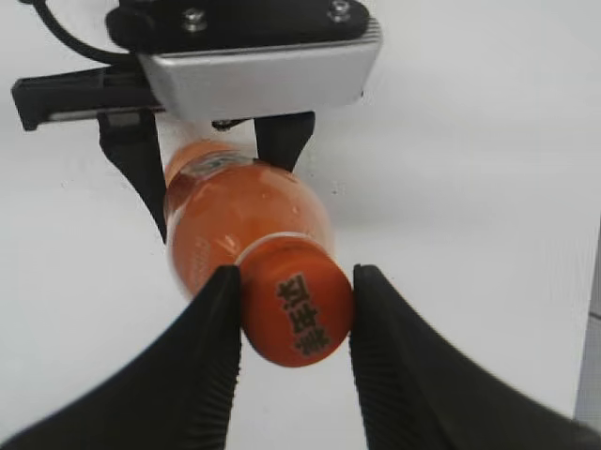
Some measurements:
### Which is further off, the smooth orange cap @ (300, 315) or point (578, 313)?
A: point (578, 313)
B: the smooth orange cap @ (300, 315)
A

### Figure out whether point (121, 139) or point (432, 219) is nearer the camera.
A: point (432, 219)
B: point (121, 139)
B

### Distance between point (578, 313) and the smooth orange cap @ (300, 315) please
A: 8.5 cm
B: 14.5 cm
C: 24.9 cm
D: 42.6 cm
D

